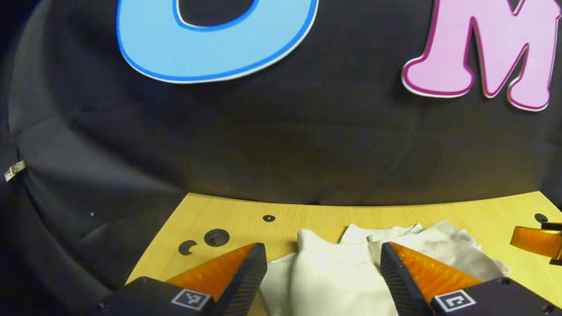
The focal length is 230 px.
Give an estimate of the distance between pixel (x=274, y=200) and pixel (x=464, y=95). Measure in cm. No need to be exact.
43
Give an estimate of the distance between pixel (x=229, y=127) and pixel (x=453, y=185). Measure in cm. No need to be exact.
46
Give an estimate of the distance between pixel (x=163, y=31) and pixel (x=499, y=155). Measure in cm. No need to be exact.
64
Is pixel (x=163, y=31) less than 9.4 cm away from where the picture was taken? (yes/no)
No
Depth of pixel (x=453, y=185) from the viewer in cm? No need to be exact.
38
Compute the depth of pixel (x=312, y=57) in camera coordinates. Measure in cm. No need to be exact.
25
